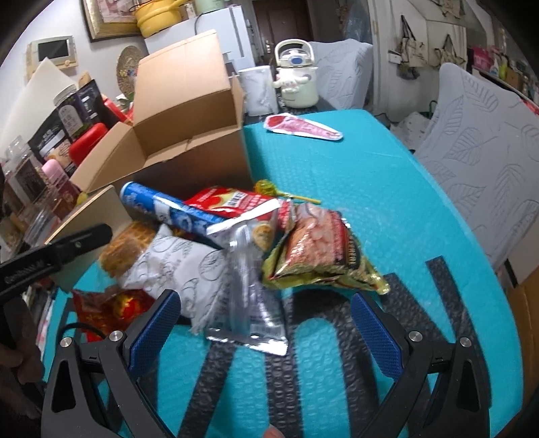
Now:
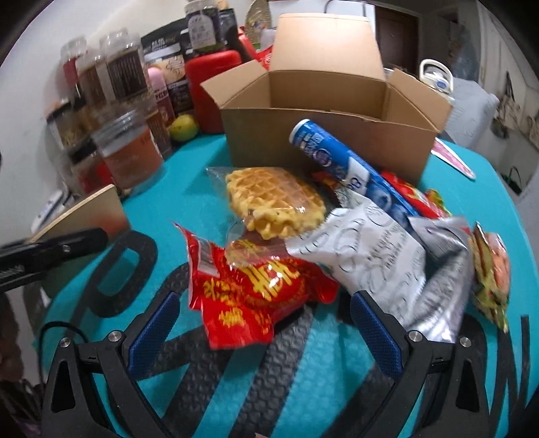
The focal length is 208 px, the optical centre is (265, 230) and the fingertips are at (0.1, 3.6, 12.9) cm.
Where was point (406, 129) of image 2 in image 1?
[210, 144]
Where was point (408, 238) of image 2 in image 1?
[193, 250]
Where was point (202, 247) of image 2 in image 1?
[85, 298]
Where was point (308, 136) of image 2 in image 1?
[128, 197]
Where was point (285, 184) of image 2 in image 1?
[129, 236]
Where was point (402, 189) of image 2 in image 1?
[205, 204]
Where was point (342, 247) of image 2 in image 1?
[139, 276]
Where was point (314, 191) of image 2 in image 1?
[151, 232]
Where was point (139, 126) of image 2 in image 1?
[51, 218]
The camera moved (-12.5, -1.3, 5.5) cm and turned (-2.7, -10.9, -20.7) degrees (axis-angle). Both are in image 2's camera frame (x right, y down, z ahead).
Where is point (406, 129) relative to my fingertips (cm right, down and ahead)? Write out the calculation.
Match in image 1: (210, 144)
Lens distortion: too large to triangulate
Depth by eye ~ 14.5 cm
Right of the camera ~ 13.3 cm
Down from the camera ~ -9.5 cm
From the fingertips = (right, down, depth) - fingertips = (13.3, -9.5, 14.5) - (0.1, 3.6, 12.9) = (13.2, -13.1, 1.6) cm
If I closed now, would that point be between the fingertips? no
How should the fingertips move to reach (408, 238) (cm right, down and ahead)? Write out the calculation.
Match in image 1: (193, 250)
Lens distortion: too large to triangulate
Depth by eye ~ 11.4 cm
Right of the camera ~ 9.5 cm
Down from the camera ~ 0.5 cm
From the fingertips = (right, down, depth) - fingertips = (9.5, 0.5, 11.4) - (0.1, 3.6, 12.9) = (9.4, -3.1, -1.5) cm
If I closed now, would that point be between the fingertips? no
